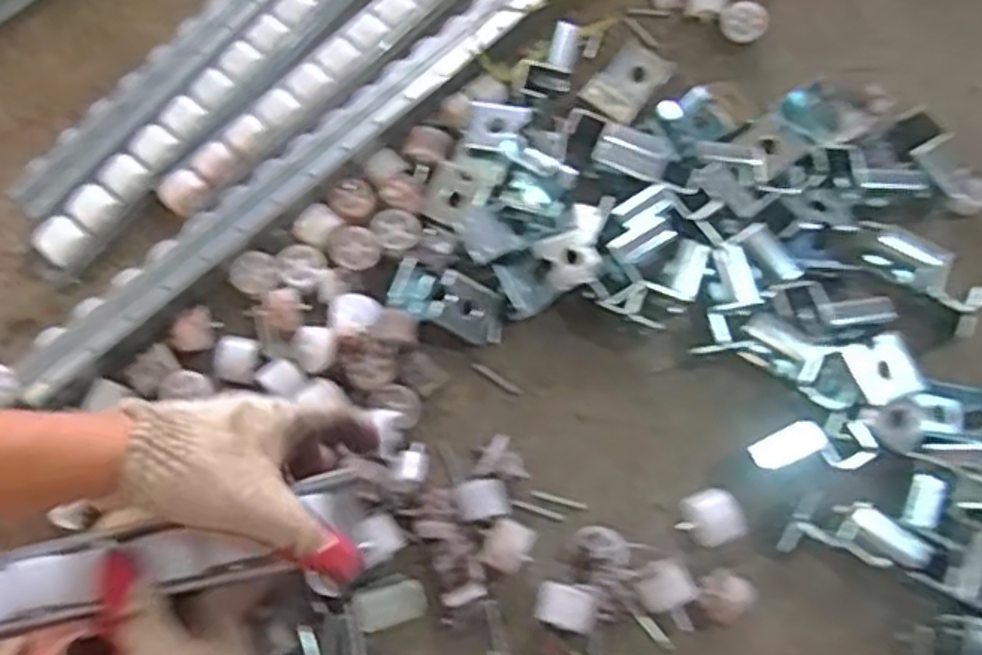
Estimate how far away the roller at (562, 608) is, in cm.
57.8
